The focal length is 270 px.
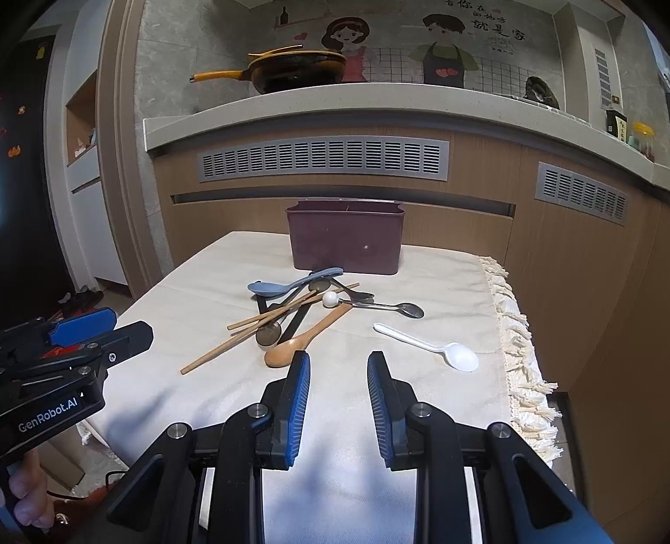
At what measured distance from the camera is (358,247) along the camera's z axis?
429mm

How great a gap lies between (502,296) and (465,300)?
0.231 feet

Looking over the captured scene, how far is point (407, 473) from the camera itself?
160 millimetres

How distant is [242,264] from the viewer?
49.5 cm

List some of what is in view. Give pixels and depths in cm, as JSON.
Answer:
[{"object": "wooden spoon", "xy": [304, 341], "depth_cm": 29.9}, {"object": "white spoon", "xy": [436, 350], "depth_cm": 27.8}]

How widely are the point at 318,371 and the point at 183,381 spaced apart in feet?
0.500

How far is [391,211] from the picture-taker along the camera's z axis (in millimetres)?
461

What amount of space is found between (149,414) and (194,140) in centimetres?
65.1

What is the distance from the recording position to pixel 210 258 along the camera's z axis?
523 mm

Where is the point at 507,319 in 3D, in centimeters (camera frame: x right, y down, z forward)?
(23.4, 6.1, 30.9)

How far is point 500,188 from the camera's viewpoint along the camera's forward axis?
44.6cm

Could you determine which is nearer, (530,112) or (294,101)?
(530,112)

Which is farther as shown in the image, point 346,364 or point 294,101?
point 294,101

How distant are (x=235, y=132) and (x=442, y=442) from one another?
673mm

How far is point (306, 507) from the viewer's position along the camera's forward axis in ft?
0.452

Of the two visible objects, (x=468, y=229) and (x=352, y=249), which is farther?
(x=468, y=229)

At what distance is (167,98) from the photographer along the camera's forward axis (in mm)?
610

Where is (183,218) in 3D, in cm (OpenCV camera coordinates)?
(-44.9, -16.4, 70.4)
